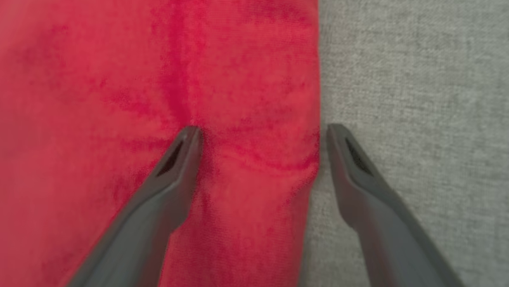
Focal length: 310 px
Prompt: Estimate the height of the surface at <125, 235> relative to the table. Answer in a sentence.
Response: It's 4.2 centimetres up.

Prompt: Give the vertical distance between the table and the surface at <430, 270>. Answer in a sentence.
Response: Its height is 3.0 centimetres.

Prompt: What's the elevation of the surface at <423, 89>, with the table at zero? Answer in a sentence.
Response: Its height is 0.0 centimetres.

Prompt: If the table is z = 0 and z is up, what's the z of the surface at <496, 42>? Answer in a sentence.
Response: Its height is 0.0 centimetres.

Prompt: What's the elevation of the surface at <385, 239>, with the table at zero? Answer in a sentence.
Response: It's 2.5 centimetres up.

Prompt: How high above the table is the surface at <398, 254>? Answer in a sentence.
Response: Its height is 2.8 centimetres.

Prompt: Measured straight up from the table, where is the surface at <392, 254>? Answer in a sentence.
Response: Its height is 2.7 centimetres.

